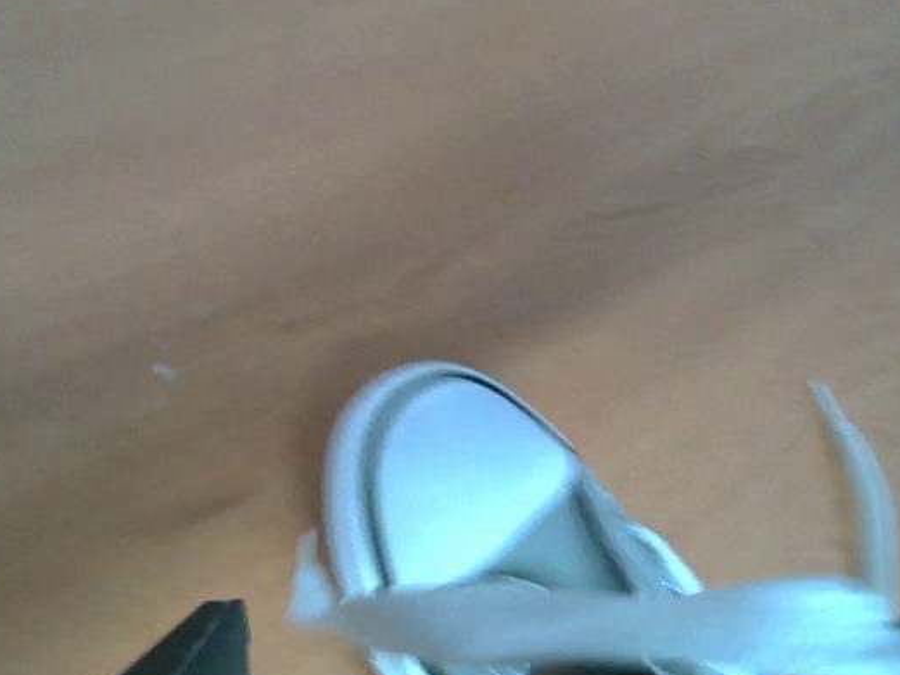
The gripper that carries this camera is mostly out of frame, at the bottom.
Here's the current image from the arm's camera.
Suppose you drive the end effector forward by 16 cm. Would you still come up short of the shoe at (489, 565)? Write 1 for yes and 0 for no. 0
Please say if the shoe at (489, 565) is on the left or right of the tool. right
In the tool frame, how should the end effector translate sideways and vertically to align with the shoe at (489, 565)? 2.7 cm to the right; 4.5 cm down
